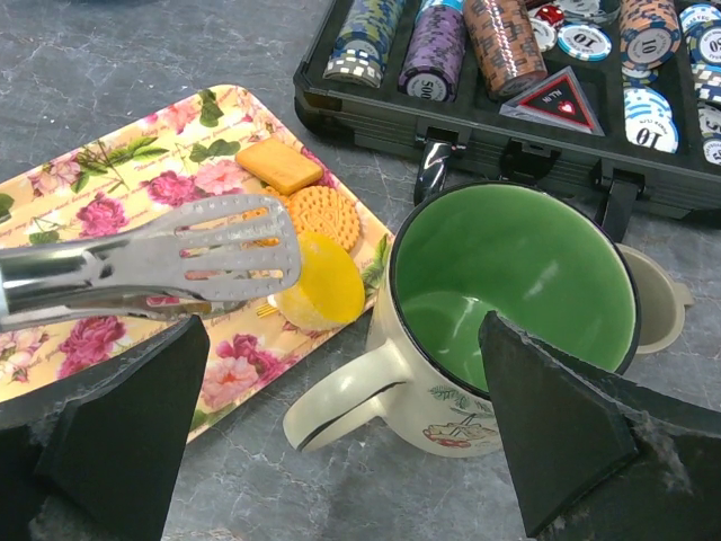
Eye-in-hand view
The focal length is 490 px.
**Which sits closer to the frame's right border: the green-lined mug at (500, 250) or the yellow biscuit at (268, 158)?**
The green-lined mug.

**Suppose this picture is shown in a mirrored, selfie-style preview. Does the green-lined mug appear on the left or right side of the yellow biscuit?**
Left.

